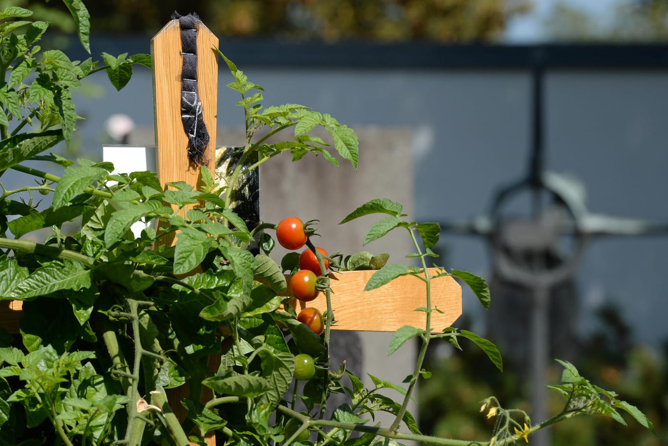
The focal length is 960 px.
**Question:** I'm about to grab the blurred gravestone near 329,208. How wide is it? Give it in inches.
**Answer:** 13.0 in.

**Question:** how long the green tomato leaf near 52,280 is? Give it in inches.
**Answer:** 3.6 in.

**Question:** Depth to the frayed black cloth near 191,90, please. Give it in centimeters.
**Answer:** 114.3 cm.

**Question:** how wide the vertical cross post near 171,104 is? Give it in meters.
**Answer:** 0.071 m.

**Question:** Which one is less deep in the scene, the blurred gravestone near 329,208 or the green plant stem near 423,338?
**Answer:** The green plant stem.

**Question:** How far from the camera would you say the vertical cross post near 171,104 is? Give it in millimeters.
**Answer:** 1135 mm.

